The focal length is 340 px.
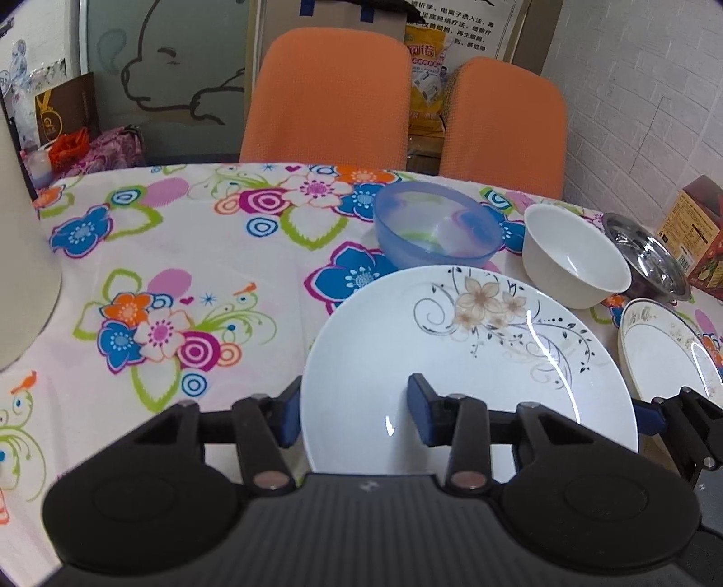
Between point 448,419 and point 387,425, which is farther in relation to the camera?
point 387,425

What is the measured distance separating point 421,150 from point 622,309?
0.844 m

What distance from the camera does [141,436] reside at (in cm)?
6.9

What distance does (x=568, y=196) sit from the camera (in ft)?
3.157

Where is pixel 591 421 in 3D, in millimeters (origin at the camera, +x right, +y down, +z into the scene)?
(121, 67, 149)

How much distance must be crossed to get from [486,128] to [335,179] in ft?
1.934

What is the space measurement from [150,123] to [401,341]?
1.499 meters

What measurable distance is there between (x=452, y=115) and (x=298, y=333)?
736 millimetres

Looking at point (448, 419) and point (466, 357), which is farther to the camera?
point (466, 357)

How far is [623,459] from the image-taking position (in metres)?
0.055

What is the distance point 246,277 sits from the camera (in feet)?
0.754

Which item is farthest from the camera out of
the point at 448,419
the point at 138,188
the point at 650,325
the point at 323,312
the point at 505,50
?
the point at 505,50

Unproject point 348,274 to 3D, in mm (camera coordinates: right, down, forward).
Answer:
(-19, -19, 249)

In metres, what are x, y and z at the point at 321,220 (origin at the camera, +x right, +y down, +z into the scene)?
(-0.046, -0.070, 0.288)

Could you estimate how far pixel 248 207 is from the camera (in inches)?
11.23

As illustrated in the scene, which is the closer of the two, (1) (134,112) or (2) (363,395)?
(2) (363,395)

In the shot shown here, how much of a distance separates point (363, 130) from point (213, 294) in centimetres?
60.9

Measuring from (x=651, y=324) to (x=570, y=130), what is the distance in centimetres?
97.7

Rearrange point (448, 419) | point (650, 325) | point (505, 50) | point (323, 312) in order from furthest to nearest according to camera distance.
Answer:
1. point (505, 50)
2. point (650, 325)
3. point (323, 312)
4. point (448, 419)

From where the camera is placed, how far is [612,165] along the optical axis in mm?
744

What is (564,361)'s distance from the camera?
17.5cm

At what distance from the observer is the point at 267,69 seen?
1.977 ft

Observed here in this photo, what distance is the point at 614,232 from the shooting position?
0.321 meters
